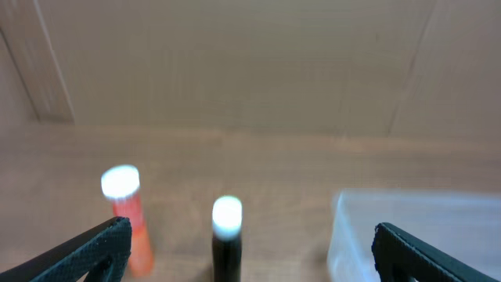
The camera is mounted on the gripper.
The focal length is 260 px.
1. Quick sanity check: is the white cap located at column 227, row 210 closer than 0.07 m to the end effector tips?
no
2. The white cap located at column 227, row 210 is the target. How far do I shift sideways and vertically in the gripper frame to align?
0.024 m to the left and 0.102 m down
